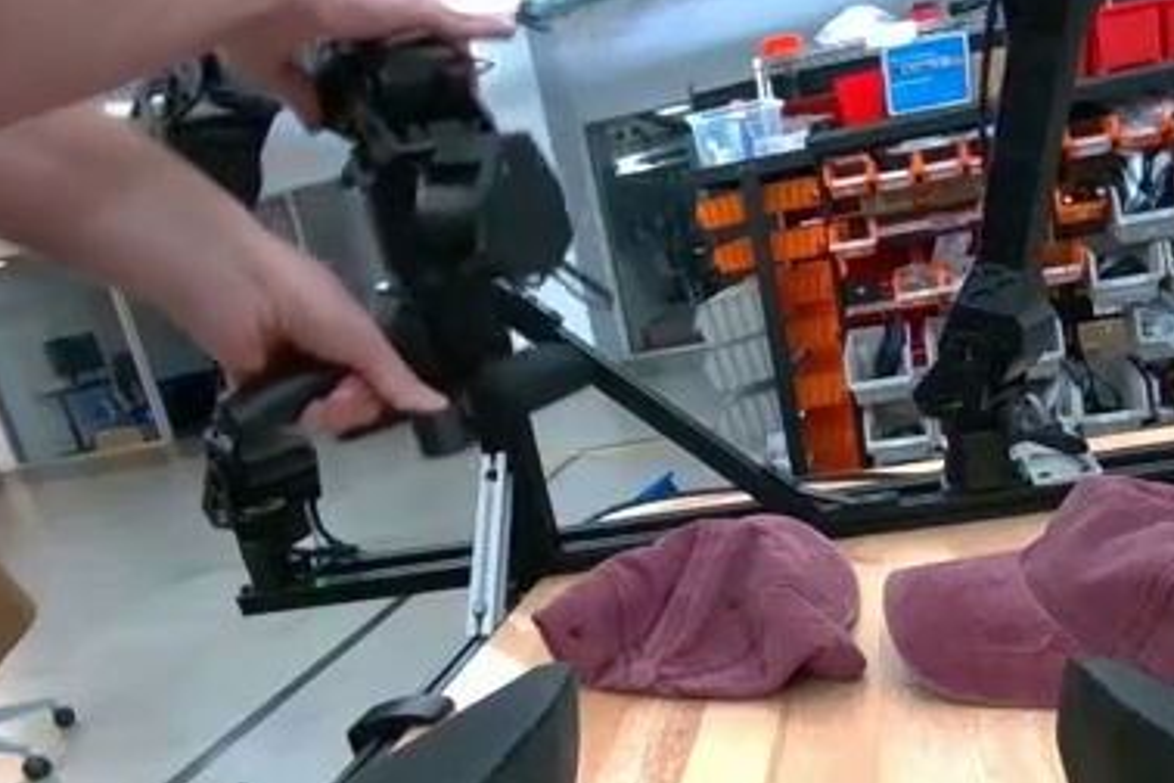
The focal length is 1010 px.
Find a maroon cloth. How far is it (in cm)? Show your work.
Position in the image: (709, 613)
Edge pixels: (539, 625), (857, 598)
Span in pixels = √((857 − 539)² + (625 − 598)²) = 319 px
True span ≈ 19.2 cm
Depth = focal length × true span ÷ span in pixels = 1010 × 19.2 ÷ 319 = 60.8 cm
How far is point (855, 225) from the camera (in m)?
2.51
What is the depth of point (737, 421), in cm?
322.6
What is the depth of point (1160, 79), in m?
2.20
